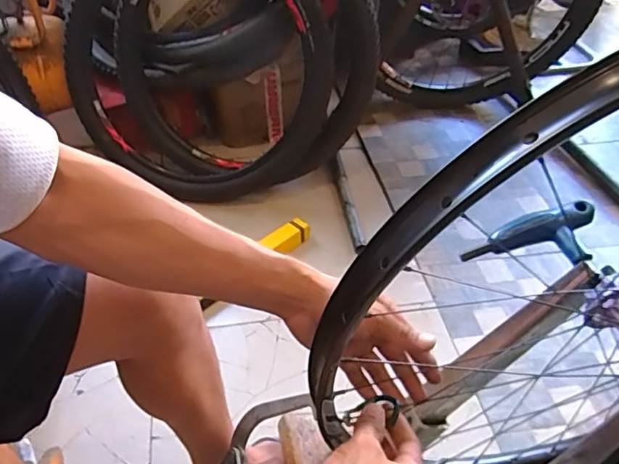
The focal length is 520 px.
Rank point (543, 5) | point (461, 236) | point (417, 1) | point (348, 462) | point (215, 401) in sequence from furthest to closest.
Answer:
point (543, 5), point (417, 1), point (461, 236), point (215, 401), point (348, 462)

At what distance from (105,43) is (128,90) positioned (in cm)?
14.9

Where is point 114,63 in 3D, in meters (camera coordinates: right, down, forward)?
(-0.527, -0.456, 1.376)

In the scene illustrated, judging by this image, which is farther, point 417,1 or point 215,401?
point 417,1

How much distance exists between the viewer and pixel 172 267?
0.420 metres

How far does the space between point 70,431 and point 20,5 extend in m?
1.049

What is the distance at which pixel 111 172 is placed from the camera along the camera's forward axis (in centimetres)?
39.4

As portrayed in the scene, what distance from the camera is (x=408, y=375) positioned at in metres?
0.527

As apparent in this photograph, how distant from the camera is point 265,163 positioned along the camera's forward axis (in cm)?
138.2

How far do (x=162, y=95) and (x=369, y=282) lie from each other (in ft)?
4.004

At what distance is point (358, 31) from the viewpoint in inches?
48.73

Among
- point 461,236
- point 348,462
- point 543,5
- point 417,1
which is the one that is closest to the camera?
point 348,462

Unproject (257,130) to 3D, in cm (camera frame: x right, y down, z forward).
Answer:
(-15.3, -30.0, 153.0)

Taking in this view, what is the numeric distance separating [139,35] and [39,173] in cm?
111.2

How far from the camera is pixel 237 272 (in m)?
0.447

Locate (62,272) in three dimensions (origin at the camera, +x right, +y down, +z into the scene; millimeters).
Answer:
(-235, 39, 482)

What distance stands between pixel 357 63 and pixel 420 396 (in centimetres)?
95.9

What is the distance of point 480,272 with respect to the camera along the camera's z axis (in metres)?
1.215

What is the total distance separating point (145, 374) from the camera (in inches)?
23.91

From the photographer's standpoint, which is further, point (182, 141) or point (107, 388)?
point (182, 141)

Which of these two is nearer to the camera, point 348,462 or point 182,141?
point 348,462

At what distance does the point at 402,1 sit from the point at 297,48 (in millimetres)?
459

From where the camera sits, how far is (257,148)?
1.553 meters
